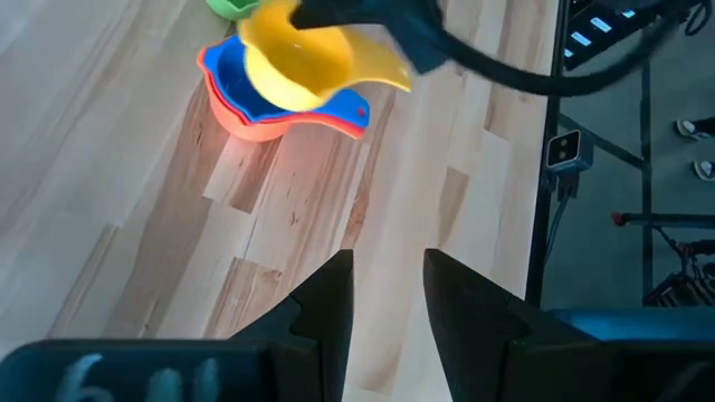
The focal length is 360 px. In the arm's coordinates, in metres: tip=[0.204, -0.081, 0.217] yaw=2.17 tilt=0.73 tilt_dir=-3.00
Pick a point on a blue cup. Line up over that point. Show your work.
Blue cup: at (237, 80)
Spot straight below the gripper: (275, 297)
Gap right in the picture ≈ -0.051 m
Gap up in the picture ≈ 0.166 m
Picture right, in the arm's axes = (cos(yaw), sin(yaw)) = (cos(2.17), sin(2.17)) = (-0.564, 0.826)
Picture up, in the arm's axes = (-sin(yaw), cos(yaw)) = (-0.826, -0.564)
Move = gap right × picture right + gap up × picture up = -0.051 × (-0.564, 0.826) + 0.166 × (-0.826, -0.564) = (-0.108, -0.136) m
Target = tip + move = (0.204, -0.081) + (-0.108, -0.136) = (0.096, -0.217) m
Length of the move = √((-0.108)² + (-0.136)²) = 0.174 m
Lined up already (within 0.02 m)? 0.174 ≥ 0.02, so no
